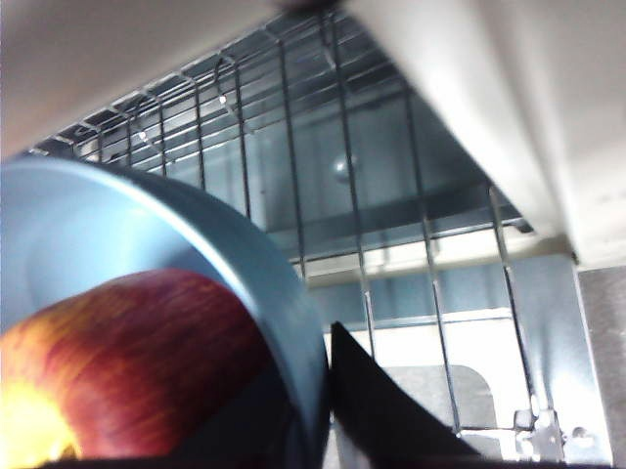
1. Nearer to camera: the bowl located at <147, 225>, or the rack located at <391, 215>?
The bowl.
2. Tell me how far into the scene the point at <330, 232> sits, measured from the camera. In centimeters, please.
24.0 centimeters.
3. the depth at the point at <331, 153>? In centimeters, please.
24.6 centimeters.
